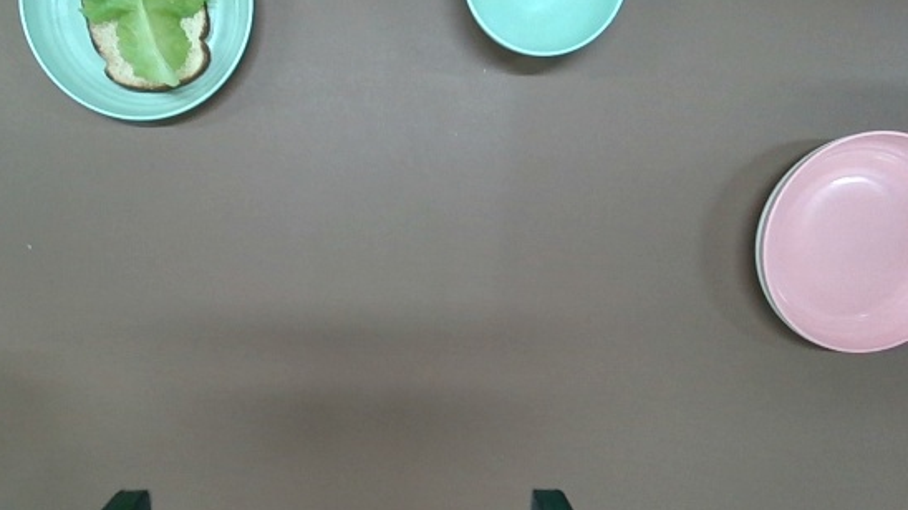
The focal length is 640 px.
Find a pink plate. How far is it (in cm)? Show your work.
Location: (842, 244)
Edge pixels: (830, 141), (830, 348)
Size in pixels = 348 − 141 = 207 px
Real size ≈ 18.6 cm
Distance = focal length × real size / size in pixels = 640 × 18.6 / 207 = 57.5 cm
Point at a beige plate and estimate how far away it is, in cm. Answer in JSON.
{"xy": [763, 274], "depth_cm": 57.2}
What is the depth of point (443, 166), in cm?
58.2
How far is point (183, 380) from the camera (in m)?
0.607
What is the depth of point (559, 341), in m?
0.601
